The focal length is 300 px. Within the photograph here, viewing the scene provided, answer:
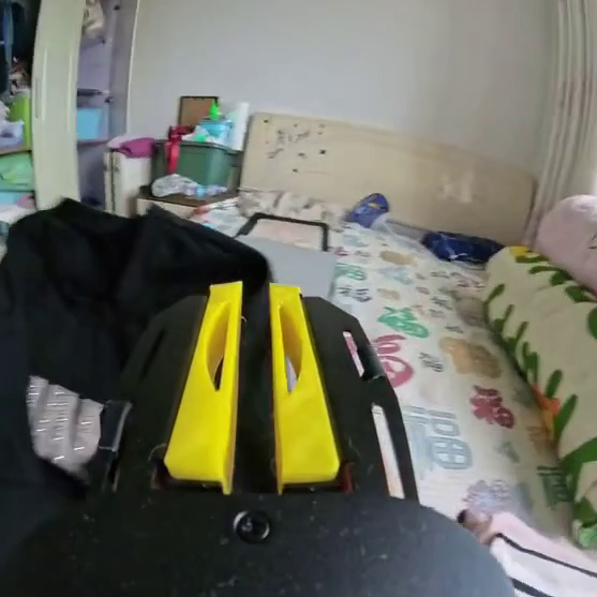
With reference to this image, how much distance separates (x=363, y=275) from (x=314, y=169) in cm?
101.6

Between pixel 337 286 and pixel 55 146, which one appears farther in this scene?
pixel 55 146

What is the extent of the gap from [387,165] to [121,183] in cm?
169.9

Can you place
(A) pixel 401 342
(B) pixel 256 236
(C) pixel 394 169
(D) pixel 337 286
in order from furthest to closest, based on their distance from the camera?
(C) pixel 394 169 → (B) pixel 256 236 → (D) pixel 337 286 → (A) pixel 401 342

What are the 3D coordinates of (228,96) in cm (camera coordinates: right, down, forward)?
(-43.2, -135.3, 172.8)

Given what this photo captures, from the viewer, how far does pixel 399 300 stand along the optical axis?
2.992 feet

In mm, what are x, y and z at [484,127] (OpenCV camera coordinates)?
(1157, -1009, 1479)

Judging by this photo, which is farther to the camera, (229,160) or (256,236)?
(229,160)

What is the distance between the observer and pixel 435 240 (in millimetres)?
1507

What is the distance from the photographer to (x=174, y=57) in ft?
5.449

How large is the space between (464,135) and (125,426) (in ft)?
6.781

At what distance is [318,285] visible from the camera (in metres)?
0.904

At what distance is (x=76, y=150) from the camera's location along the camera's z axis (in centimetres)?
172.9

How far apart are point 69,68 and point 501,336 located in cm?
286.9

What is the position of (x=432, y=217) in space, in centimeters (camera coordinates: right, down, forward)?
(81.9, -48.4, 171.5)

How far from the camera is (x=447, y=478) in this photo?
1.274ft

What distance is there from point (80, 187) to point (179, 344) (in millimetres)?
2770

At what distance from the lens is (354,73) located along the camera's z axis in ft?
5.034

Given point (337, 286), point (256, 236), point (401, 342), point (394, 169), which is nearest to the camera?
point (401, 342)

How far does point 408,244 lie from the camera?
1.507 m

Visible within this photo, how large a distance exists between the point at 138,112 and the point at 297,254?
1.915 m

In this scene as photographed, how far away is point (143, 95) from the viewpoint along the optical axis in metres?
1.809
